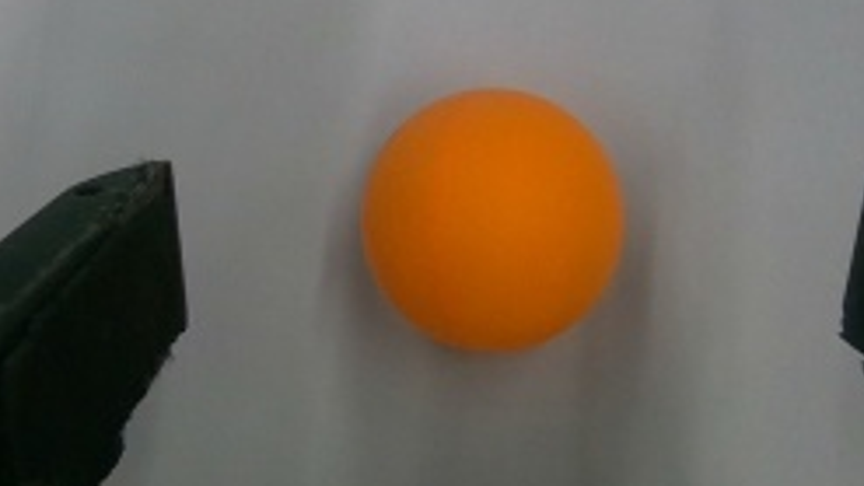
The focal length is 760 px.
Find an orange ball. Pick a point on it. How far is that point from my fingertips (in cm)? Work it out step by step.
Where the fingertips would meet: pixel (512, 197), depth ≈ 11.4 cm
Orange ball: pixel (491, 215), depth ≈ 10.3 cm
Ahead = object depth − fingertip depth = 10.3 − 11.4 = -1.1 cm
Right of the fingertips ≈ -0.4 cm
Down from the fingertips ≈ 0.2 cm
Straight-line distance = √(ahead² + right² + down²) = √((-1.1)² + (-0.4)² + 0.2²) = 1.2 cm
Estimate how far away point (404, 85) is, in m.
0.15
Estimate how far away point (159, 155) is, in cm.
14.7
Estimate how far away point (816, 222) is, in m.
0.14
